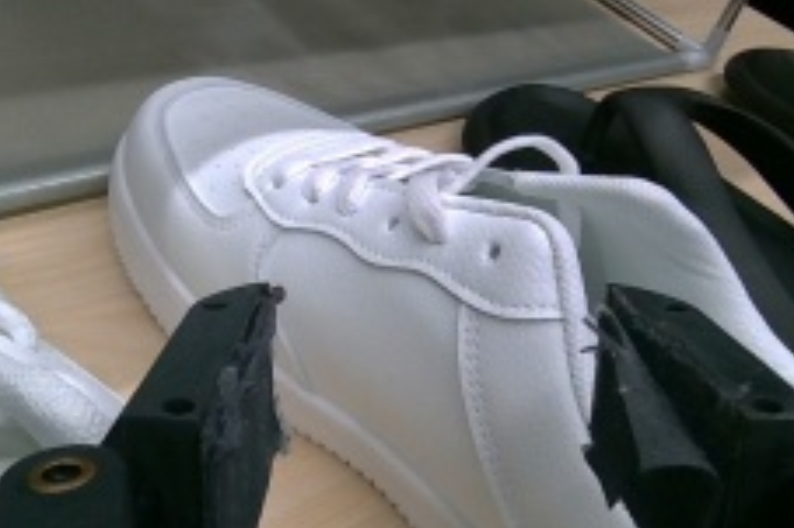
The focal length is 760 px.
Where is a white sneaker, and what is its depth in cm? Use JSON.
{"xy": [417, 250], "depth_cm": 17.6}
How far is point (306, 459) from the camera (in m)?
0.237
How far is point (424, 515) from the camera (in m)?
0.211
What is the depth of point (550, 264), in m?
0.155
